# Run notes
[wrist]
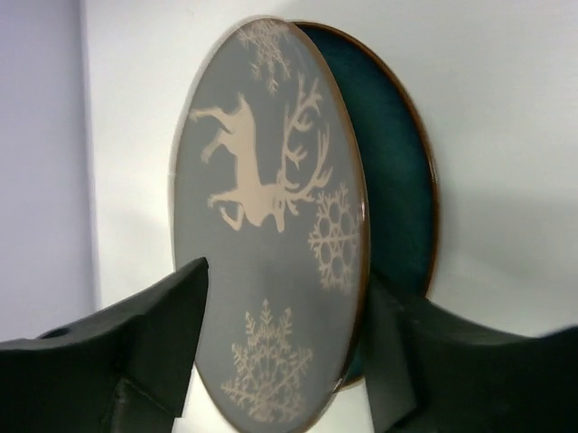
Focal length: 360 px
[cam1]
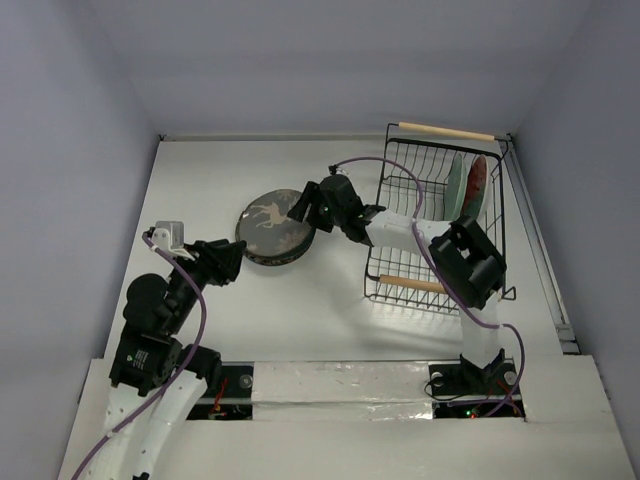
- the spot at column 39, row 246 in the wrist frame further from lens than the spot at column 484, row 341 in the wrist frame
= yes
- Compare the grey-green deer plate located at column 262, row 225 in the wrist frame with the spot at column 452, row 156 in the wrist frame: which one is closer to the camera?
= spot at column 452, row 156 in the wrist frame
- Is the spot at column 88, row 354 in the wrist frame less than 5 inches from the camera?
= yes
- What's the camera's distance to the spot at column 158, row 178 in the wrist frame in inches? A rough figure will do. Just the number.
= 15
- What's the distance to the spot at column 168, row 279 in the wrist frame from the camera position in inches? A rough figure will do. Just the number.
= 5
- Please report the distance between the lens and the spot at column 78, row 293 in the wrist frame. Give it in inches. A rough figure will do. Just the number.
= 22
